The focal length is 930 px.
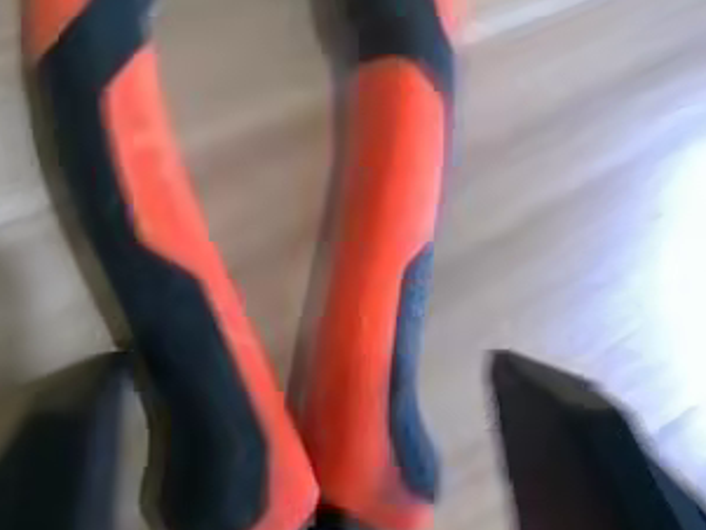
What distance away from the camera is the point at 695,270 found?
0.196 m

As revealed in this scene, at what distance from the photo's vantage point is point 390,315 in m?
0.144

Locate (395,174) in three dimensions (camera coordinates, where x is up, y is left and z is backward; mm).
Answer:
(14, -6, -149)

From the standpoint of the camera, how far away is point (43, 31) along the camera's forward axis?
128mm

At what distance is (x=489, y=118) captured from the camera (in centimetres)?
17.3

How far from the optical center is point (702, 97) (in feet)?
0.657

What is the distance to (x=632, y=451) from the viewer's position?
10.5cm

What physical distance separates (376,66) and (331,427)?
0.191 feet

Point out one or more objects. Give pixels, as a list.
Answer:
- orange-and-black pliers (172, 233)

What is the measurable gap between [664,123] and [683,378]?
0.052 m

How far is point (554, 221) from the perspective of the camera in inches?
7.02

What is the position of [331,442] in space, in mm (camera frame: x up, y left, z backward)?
(-27, 3, -137)

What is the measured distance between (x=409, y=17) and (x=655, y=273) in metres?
0.076

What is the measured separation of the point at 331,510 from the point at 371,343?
26 mm

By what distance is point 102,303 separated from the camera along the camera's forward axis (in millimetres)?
133
